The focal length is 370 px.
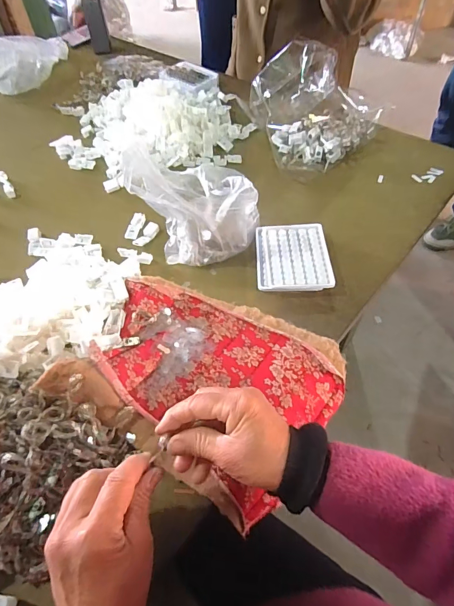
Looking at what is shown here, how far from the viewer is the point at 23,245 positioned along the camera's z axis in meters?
0.617

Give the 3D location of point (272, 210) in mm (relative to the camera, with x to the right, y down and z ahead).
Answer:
(78, -161, 653)

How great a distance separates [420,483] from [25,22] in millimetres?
2895

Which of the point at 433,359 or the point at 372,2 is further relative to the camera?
the point at 433,359

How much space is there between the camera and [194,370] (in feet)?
1.543

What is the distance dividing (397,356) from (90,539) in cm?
120.4

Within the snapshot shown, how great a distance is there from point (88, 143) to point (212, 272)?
0.457 meters

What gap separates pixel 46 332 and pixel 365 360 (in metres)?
1.067

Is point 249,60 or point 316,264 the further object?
point 249,60

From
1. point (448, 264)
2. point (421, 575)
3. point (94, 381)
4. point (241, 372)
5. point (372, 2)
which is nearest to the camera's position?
point (421, 575)

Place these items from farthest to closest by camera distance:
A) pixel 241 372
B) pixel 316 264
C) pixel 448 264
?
pixel 448 264 → pixel 316 264 → pixel 241 372

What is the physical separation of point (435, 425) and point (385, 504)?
1.054 m

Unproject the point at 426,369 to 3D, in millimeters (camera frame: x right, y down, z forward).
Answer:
(662, 224, 1244)

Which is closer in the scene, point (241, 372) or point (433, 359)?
point (241, 372)

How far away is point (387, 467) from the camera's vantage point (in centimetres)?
30.6

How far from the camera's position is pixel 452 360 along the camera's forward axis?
4.047 ft

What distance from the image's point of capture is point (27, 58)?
0.924 m

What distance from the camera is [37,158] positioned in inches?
30.78

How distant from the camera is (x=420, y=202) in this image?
67.1 centimetres

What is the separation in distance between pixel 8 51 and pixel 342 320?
1.017 m

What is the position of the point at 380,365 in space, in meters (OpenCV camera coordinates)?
(0.512, 0.209, 1.250)

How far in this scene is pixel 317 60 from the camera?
0.658 m

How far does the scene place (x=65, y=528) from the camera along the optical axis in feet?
0.873
